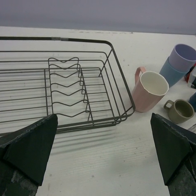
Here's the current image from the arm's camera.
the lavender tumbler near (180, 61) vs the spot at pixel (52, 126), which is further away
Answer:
The lavender tumbler near (180, 61)
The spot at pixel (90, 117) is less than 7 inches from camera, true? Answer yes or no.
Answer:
No
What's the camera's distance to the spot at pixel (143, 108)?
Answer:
About 17.8 inches
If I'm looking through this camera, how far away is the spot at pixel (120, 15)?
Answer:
About 26.6 inches
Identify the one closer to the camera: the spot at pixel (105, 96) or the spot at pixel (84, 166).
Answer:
The spot at pixel (84, 166)
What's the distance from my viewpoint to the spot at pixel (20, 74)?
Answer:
About 19.3 inches
